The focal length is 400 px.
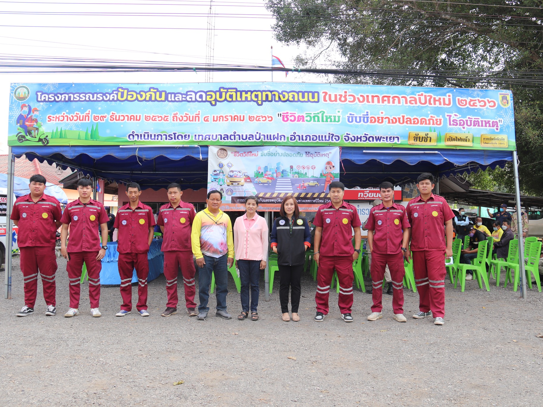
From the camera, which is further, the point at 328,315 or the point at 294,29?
the point at 294,29

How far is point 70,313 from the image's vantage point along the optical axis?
547cm

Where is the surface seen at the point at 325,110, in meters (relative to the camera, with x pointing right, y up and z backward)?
(0.89, 1.54, -6.62)

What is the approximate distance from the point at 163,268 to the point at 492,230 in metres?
14.6

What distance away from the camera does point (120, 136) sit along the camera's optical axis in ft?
21.4

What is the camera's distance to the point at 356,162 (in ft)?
22.1

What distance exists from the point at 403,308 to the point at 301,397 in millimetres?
3547

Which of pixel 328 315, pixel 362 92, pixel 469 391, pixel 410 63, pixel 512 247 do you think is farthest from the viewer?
pixel 410 63

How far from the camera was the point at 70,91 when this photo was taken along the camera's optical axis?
6.58 meters

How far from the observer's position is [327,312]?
5409 mm

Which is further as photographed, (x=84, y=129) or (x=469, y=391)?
(x=84, y=129)

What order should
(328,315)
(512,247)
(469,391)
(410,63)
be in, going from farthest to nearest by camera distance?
(410,63) > (512,247) > (328,315) > (469,391)

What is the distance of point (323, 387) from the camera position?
326cm

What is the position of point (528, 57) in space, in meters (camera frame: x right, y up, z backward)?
(9.26, 5.25, -14.31)

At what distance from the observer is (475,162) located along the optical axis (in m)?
7.01

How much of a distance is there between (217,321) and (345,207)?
2.29 m

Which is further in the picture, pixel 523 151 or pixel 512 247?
pixel 523 151

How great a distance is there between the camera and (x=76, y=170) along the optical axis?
8936 mm

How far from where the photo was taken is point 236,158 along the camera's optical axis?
6.54 meters

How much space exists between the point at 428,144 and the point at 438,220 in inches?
74.7

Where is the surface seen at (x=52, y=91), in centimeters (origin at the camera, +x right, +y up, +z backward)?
(-357, 183, -658)

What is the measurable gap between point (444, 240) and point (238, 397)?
12.2 feet

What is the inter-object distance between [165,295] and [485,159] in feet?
19.9
